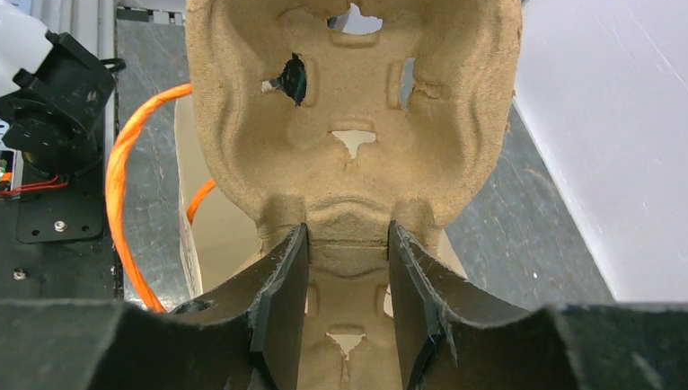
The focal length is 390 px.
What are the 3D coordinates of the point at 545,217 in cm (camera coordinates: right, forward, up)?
(35.1, 66.4, -4.0)

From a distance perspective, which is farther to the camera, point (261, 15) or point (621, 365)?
point (261, 15)

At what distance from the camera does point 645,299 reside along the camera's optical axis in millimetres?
615

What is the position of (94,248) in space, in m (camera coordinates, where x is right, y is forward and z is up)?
(-0.254, 0.401, -0.055)

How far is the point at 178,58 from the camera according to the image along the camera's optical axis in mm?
547

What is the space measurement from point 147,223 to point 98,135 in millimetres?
117

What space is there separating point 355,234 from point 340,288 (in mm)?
27

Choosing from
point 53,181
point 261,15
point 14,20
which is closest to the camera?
point 261,15

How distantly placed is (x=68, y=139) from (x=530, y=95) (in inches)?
30.75

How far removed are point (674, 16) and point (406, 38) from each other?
2.133 ft

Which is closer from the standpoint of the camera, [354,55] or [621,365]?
[621,365]

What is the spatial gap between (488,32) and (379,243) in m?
0.080

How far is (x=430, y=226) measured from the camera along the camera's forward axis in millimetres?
145

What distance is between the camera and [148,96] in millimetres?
502

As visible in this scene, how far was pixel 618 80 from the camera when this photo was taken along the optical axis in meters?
0.629

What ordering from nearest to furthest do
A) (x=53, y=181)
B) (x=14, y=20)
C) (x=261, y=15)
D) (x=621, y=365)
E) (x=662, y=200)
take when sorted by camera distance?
(x=621, y=365) < (x=261, y=15) < (x=14, y=20) < (x=53, y=181) < (x=662, y=200)

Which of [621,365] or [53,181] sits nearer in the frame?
[621,365]

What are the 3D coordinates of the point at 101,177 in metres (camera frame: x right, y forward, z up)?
(-0.265, 0.427, 0.019)

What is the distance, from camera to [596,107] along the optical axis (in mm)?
664

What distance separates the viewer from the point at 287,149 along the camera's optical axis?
0.518ft

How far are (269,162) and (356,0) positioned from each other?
66 mm

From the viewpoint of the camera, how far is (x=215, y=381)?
5.5cm

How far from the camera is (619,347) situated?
3.1 centimetres
